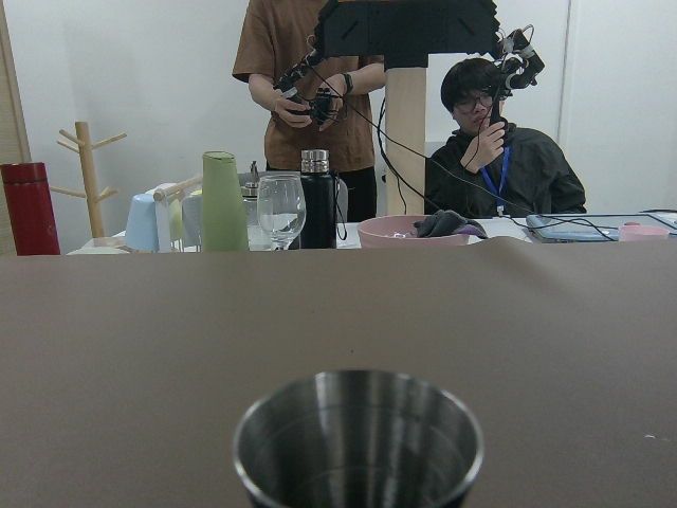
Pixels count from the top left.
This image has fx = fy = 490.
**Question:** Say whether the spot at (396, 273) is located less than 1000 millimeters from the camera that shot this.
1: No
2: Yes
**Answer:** 2

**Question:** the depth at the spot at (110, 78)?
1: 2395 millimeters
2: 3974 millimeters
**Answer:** 1

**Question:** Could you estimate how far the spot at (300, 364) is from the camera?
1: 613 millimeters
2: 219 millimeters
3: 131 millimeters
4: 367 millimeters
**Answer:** 4

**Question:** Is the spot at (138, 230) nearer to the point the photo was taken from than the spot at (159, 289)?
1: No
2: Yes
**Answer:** 1

